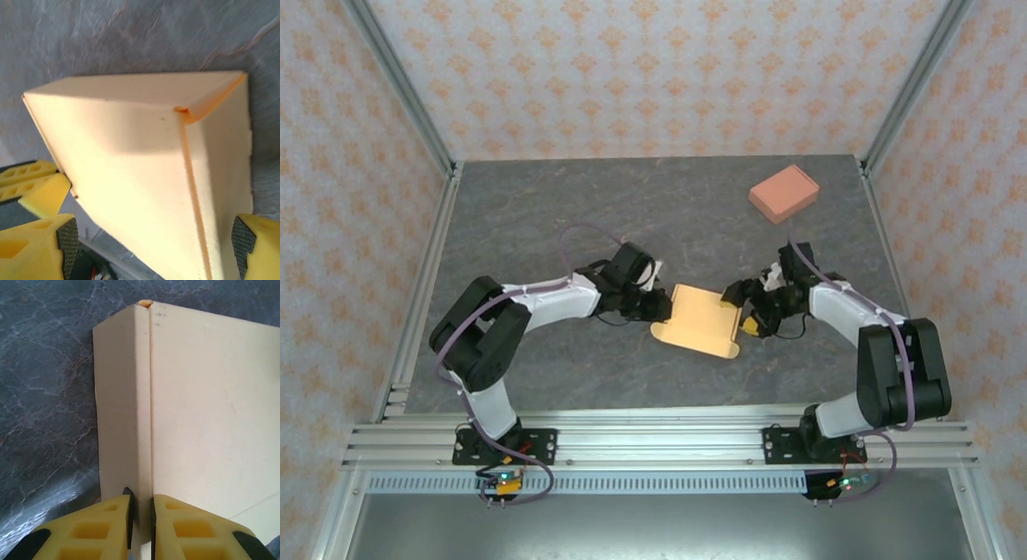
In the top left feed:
Need depth of the paper box @ 139,157 from the camera. (in mm) Tell me briefly.
Somewhere near 95mm.
What two moves in the plane at right angles to the fingers would put the TCP in line with the paper box @ 139,157? (in mm) Tell me briefly.
The offset is 6mm to the left and 24mm up.
